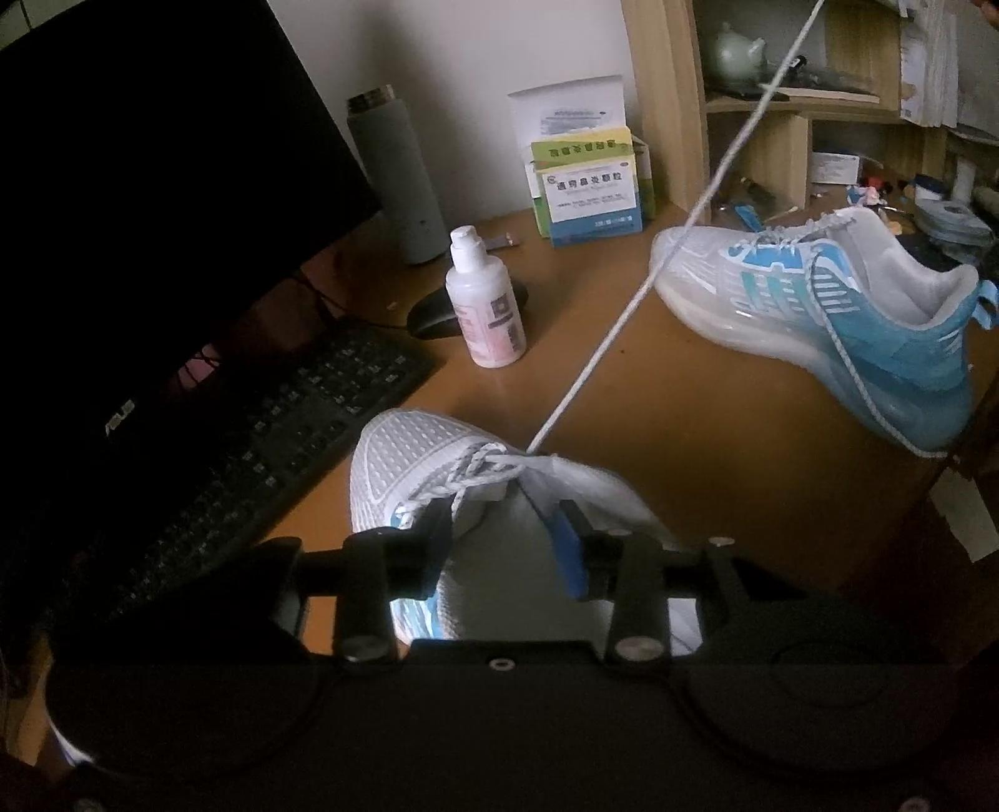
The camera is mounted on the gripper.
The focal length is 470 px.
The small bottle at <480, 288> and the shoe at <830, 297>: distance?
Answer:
Approximately 0.223 m.
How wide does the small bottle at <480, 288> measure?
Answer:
Approximately 0.043 m.
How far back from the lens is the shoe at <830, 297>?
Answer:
Approximately 0.210 m.
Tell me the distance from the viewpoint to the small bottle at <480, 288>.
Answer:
Approximately 0.307 m.
